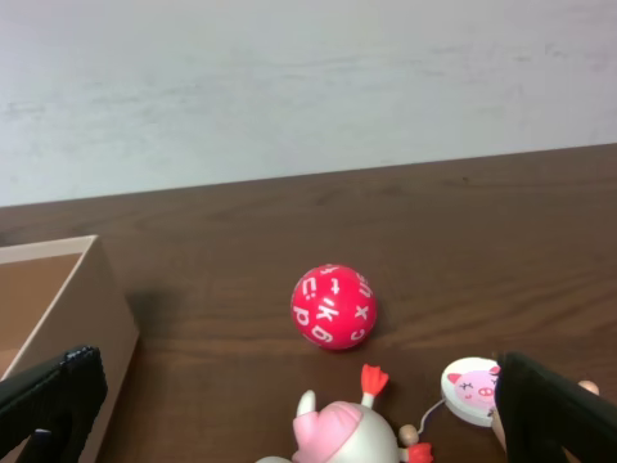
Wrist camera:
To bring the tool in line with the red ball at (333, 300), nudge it right.
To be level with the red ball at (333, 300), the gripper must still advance 16.7 centimeters.
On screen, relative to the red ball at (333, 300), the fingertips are lower.
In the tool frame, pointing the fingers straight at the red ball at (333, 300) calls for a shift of 2.5 centimeters right and 9.0 centimeters down.
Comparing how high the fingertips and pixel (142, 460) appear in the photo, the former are higher.
